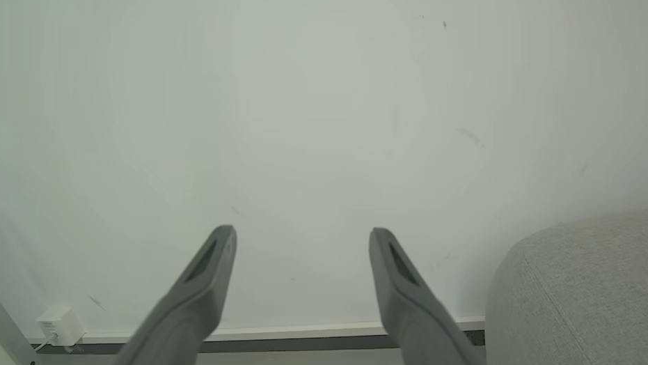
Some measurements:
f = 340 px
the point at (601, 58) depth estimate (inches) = 19
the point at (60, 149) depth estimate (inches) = 26
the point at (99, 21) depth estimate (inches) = 22
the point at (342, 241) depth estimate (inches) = 26
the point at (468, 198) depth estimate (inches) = 23
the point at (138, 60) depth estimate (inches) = 23
